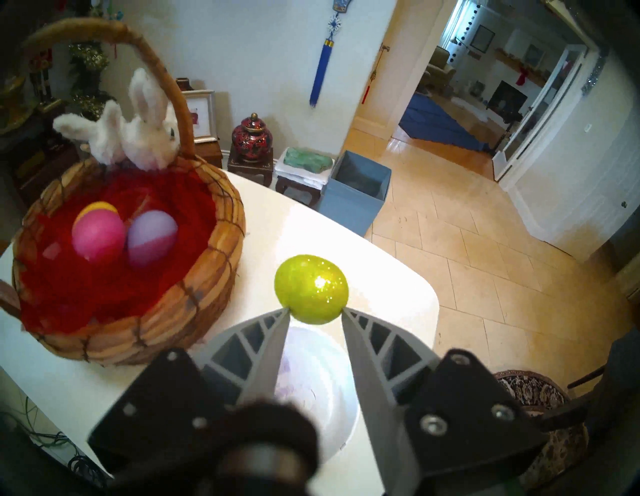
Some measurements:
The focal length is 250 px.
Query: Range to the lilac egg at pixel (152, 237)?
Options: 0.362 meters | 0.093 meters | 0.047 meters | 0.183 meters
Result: 0.183 meters
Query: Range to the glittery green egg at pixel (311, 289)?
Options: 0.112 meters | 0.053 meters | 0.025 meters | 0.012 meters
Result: 0.112 meters
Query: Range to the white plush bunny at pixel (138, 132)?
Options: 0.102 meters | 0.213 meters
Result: 0.213 meters
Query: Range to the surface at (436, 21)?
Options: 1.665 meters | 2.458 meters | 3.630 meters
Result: 1.665 meters
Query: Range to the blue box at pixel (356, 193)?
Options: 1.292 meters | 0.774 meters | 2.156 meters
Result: 1.292 meters
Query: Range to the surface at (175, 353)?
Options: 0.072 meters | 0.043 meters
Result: 0.072 meters
